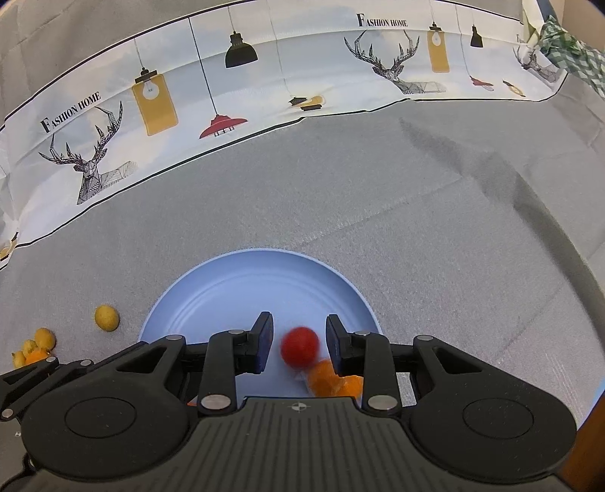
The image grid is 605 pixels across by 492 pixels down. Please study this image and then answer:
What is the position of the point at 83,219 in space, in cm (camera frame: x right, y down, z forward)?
(-32.8, -5.2, 33.4)

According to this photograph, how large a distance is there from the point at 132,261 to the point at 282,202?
189mm

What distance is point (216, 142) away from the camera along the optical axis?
0.39 m

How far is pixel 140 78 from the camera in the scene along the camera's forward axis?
1.191 ft

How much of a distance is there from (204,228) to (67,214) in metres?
0.28

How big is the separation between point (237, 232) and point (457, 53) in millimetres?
697

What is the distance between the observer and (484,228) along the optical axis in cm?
27.3

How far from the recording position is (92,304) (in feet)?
0.84

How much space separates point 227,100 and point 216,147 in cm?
13.2

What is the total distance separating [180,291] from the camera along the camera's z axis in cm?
23.8

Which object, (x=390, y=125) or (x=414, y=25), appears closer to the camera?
(x=390, y=125)

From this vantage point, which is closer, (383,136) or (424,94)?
(383,136)

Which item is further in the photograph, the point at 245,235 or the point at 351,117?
the point at 351,117

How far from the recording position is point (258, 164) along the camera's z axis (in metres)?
0.35

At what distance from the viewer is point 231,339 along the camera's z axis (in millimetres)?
93

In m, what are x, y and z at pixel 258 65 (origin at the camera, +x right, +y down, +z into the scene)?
(-0.076, -0.340, 0.426)

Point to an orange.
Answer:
(333, 378)

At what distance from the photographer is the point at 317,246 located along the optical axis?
10.99 inches
